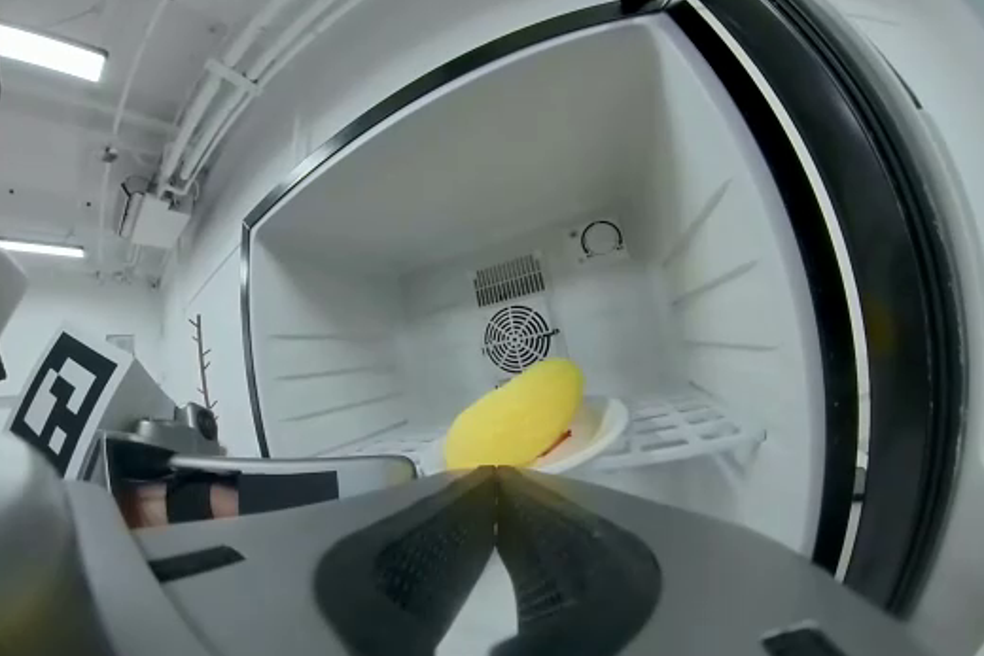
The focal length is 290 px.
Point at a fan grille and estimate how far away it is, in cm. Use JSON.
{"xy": [517, 339], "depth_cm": 33.5}
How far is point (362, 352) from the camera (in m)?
0.331
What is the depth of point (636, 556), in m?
0.050
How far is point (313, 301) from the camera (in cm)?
28.0
